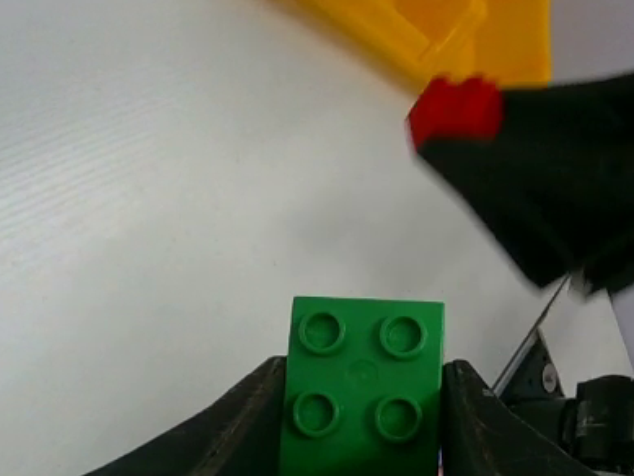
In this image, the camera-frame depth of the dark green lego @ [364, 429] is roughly 124 millimetres.
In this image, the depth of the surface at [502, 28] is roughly 599 millimetres.
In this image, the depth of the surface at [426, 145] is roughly 252 millimetres.
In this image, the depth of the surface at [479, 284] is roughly 577 millimetres.
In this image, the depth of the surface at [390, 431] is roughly 123 millimetres.
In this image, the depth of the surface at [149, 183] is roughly 364 millimetres.
